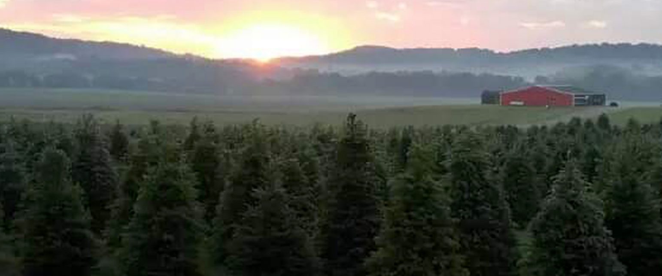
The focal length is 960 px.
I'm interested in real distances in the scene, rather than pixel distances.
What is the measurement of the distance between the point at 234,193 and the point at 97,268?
5.39 metres

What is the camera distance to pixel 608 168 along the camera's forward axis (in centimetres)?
3530

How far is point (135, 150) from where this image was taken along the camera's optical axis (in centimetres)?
3587

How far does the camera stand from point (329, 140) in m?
50.4

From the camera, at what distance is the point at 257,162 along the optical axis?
33.6 meters

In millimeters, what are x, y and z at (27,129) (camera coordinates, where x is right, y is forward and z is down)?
(-17390, 55133, -492)

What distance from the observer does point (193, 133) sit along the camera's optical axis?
147 feet

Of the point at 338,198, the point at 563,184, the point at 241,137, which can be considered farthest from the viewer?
the point at 241,137

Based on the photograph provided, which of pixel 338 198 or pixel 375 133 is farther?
pixel 375 133

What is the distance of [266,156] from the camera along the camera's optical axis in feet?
111

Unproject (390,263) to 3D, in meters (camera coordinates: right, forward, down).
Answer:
(1.62, 26.20, 3.42)

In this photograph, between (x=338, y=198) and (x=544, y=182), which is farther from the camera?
(x=544, y=182)

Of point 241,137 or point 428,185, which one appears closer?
point 428,185

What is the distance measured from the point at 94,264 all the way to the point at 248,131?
7.79 metres

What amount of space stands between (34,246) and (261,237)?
7.56m

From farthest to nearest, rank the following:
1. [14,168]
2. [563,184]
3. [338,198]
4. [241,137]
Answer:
[241,137] → [14,168] → [338,198] → [563,184]

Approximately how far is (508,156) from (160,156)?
24214 millimetres

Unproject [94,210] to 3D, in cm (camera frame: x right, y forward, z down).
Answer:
(-962, 3908, 296)

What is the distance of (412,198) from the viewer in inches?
1026

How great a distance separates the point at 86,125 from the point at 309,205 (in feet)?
39.8

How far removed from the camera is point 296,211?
32905mm

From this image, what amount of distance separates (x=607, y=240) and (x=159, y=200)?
13562 mm

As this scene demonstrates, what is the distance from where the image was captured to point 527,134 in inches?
3030
